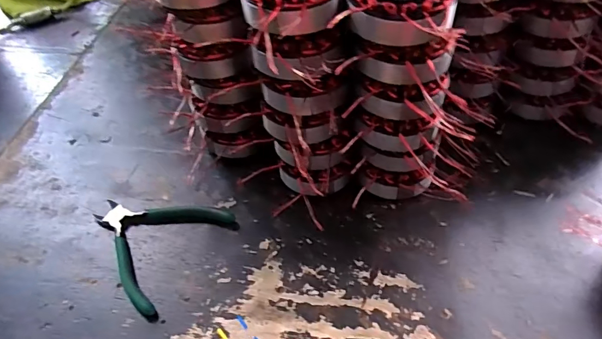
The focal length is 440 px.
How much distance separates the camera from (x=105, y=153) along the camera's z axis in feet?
1.837

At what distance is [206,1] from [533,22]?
1.151 ft

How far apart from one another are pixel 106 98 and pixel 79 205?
19.3cm

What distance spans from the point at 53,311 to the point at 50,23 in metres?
0.566

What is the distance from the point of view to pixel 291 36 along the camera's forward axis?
14.51 inches

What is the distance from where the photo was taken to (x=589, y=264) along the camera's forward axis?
42.6 cm

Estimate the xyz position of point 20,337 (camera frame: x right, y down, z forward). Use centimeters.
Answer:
(-25.9, 15.5, 40.4)

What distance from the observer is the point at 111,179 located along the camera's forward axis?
20.94 inches

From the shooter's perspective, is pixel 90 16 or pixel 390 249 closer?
pixel 390 249

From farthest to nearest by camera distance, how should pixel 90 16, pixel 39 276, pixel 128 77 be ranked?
pixel 90 16 > pixel 128 77 > pixel 39 276

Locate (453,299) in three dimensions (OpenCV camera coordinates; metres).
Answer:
(0.145, 0.124, 0.411)

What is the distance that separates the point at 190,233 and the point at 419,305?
0.829ft

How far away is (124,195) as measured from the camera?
0.514m

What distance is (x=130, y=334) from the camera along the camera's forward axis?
39.9cm

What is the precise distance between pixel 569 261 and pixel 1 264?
57.5 cm

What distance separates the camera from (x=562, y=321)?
39.1cm

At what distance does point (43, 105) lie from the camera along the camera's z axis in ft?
2.030

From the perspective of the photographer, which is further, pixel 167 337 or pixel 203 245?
pixel 203 245

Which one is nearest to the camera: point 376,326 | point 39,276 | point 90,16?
point 376,326

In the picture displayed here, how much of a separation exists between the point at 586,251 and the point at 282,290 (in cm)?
30.8

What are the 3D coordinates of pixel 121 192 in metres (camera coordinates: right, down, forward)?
(-0.211, 0.028, 0.516)

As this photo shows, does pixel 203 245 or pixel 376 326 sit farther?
pixel 203 245

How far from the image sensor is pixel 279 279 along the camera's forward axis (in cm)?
43.3
